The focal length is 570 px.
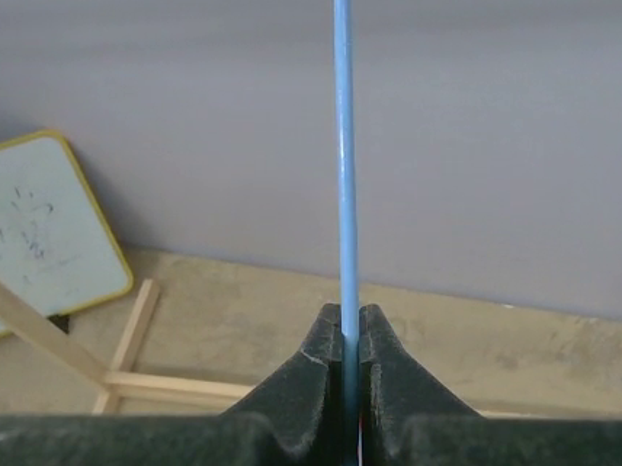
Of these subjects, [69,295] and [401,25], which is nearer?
[401,25]

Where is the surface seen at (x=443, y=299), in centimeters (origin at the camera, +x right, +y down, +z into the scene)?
(15.5, 7.8, 65.3)

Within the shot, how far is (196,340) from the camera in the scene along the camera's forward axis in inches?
26.92

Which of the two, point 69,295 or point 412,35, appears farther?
point 69,295

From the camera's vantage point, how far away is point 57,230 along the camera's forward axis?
685 mm

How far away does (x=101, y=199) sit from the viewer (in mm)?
727

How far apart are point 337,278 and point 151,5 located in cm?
36.8

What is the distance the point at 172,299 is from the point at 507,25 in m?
0.512

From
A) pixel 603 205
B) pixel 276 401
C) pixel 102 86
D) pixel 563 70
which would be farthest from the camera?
pixel 102 86

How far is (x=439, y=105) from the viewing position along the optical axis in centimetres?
45.7

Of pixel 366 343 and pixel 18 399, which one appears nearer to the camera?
pixel 366 343

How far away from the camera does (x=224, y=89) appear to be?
0.518m

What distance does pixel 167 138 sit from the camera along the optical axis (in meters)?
0.597

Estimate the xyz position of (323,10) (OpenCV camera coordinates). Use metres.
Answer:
(0.009, -0.163, 0.425)

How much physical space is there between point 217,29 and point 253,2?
0.045m

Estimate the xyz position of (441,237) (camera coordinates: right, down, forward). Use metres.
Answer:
(0.135, 0.005, 0.586)

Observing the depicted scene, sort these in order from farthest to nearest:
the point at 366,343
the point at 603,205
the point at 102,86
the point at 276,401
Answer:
the point at 102,86, the point at 603,205, the point at 366,343, the point at 276,401

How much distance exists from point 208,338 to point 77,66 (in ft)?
1.062

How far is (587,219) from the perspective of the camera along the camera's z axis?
50.0 cm

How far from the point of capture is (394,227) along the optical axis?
23.49 inches

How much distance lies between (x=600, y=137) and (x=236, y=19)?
0.980ft

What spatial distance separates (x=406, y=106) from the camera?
46.8cm

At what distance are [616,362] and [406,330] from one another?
0.226 metres
